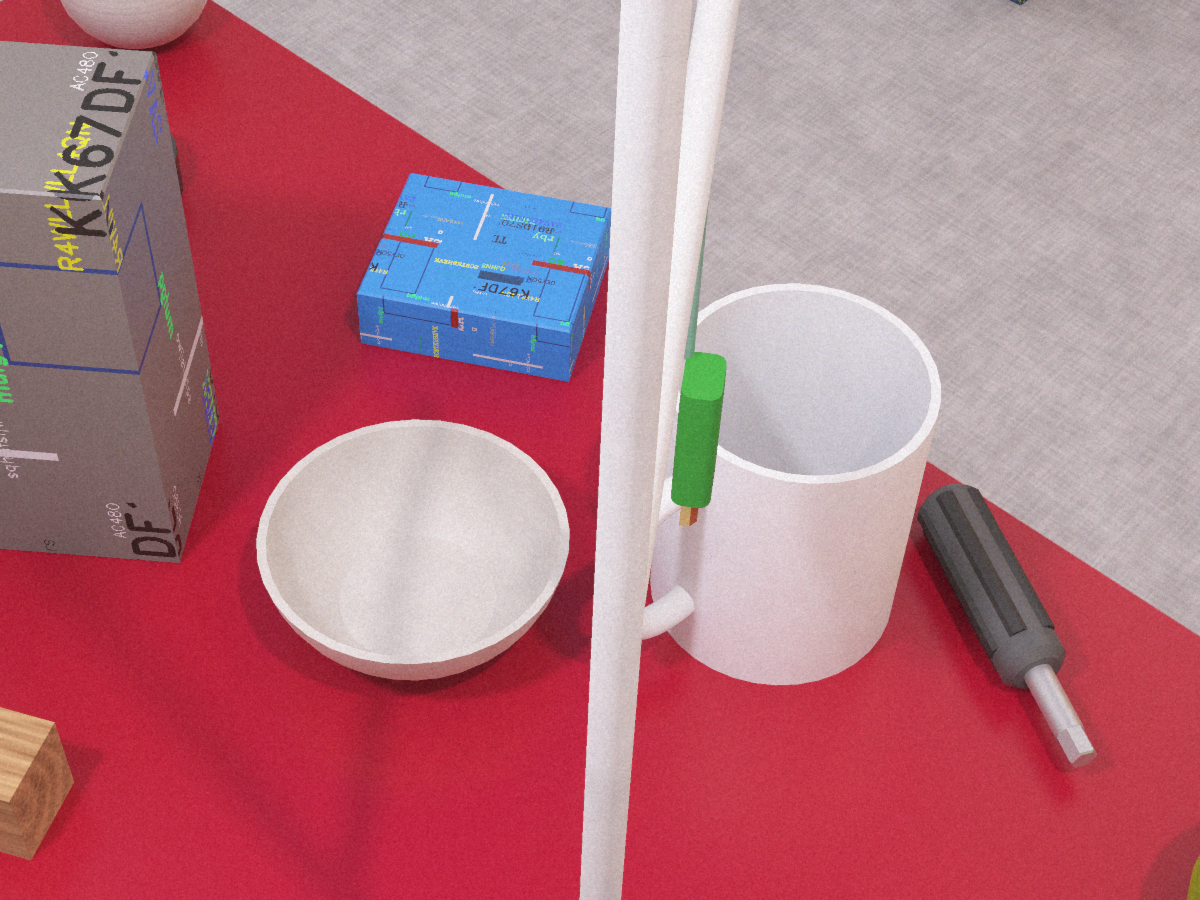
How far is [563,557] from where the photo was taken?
62.3 cm

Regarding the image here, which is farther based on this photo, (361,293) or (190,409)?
(361,293)

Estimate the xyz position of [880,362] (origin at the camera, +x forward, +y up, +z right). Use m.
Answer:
(0.621, 0.028, 0.089)

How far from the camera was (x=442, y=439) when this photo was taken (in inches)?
26.03

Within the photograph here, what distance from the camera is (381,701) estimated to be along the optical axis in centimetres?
63.0

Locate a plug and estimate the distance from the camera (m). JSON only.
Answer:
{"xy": [697, 433], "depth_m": 0.480}

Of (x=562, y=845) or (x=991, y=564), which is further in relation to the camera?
(x=991, y=564)

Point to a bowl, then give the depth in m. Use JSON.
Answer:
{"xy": [413, 547], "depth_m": 0.667}

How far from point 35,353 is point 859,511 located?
253mm

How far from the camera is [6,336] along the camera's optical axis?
1.918 ft

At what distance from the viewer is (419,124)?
178.8cm

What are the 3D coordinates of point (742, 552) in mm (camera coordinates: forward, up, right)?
(592, -31, 43)

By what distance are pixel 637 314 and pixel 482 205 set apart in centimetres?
48.1

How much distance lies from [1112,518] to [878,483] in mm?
986

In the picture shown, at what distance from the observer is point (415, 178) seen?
2.482ft

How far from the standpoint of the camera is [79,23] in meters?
0.82

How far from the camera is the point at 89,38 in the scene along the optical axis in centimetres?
85.2

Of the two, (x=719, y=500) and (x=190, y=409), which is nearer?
(x=719, y=500)

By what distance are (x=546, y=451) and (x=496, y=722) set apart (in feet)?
0.38
